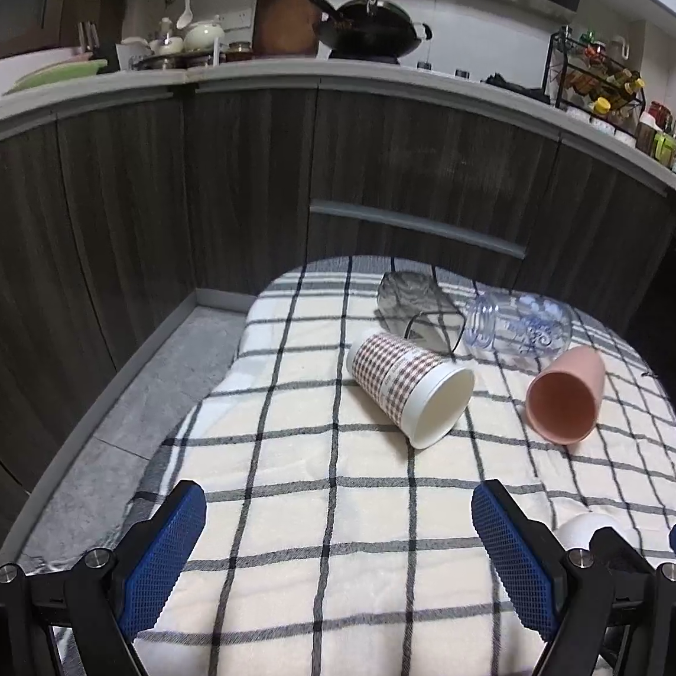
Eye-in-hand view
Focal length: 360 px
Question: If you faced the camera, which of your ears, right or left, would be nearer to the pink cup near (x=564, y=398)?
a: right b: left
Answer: b

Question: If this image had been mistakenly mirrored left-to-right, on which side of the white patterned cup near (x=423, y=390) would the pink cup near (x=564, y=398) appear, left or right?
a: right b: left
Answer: b

